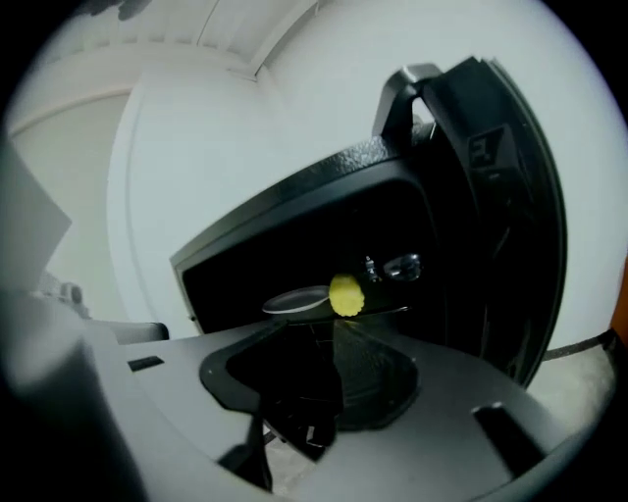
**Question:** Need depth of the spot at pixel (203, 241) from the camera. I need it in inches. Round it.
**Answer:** ~6 in

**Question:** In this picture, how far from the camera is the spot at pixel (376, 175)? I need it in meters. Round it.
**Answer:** ~0.09 m

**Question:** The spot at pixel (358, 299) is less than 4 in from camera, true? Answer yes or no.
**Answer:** no

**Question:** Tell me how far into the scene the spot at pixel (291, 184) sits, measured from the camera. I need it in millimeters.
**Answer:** ~109 mm

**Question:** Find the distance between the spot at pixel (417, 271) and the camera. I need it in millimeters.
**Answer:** ~118 mm

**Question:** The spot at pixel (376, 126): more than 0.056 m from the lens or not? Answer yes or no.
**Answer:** yes

